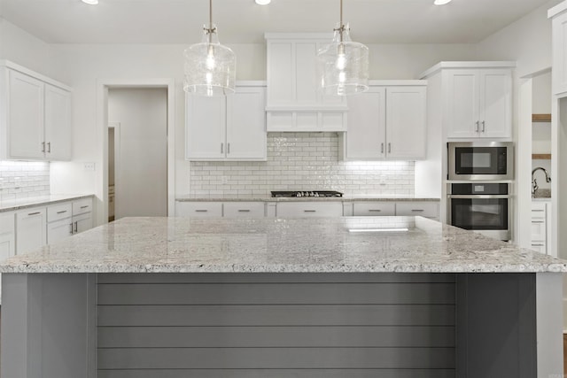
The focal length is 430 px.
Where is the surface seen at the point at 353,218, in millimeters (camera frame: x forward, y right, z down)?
(2816, 467, 194)

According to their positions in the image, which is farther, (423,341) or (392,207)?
(392,207)

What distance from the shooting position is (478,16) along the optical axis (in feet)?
13.9

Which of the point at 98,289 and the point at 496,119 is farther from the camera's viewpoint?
the point at 496,119

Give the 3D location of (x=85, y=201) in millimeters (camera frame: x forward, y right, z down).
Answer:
(4941, -2302, 144)

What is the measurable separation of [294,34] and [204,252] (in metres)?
3.64

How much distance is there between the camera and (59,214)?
4.34m

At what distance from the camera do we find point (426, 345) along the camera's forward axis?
1.97 m

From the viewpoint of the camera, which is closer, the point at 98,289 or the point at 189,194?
the point at 98,289

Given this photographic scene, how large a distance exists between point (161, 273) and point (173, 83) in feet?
11.9

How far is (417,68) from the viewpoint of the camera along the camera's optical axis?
5.16 m

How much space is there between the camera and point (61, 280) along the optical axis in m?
1.67

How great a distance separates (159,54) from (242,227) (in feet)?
11.7

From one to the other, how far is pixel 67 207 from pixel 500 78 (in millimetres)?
4742

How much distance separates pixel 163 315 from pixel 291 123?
314 cm

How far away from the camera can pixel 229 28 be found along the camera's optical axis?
457 cm

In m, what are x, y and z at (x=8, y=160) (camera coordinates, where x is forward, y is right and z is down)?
(4.13, -2.67, -0.28)

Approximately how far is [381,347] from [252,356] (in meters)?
0.60

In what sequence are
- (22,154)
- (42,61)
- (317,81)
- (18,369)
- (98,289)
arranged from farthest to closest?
(42,61) > (22,154) > (317,81) > (98,289) > (18,369)

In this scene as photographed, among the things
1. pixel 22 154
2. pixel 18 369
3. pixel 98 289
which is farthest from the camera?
pixel 22 154

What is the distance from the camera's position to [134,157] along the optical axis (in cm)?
704

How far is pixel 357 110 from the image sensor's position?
15.7 ft

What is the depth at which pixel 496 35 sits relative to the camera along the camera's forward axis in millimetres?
4711
